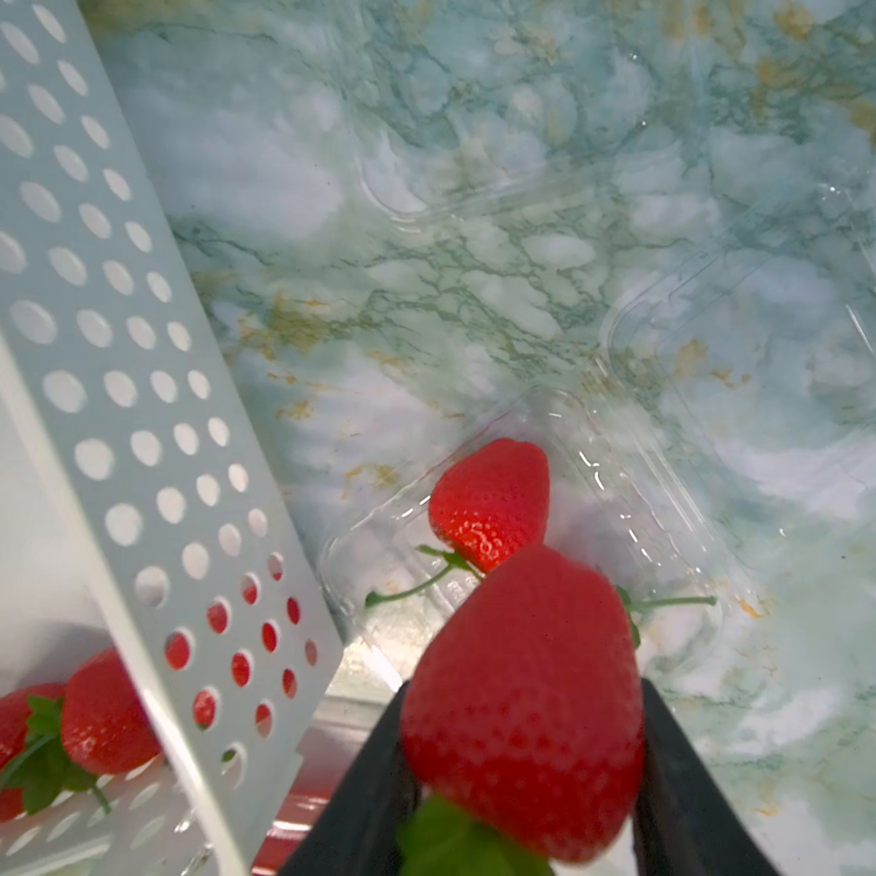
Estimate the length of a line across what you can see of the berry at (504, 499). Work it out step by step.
True size ≈ 3.9 cm
Endpoints: (438, 537), (549, 474)
Size in pixels = sqrt((549 - 438)^2 + (537 - 474)^2) = 128 px
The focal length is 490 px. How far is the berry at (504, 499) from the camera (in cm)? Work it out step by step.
Depth = focal length * true size / size in pixels = 490 * 3.9 / 128 = 14.9 cm
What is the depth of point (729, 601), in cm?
18.7
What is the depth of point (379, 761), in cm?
7.2
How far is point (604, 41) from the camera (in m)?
0.17
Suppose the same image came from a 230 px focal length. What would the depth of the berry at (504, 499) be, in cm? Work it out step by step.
Depth = focal length * true size / size in pixels = 230 * 3.9 / 128 = 7.0 cm
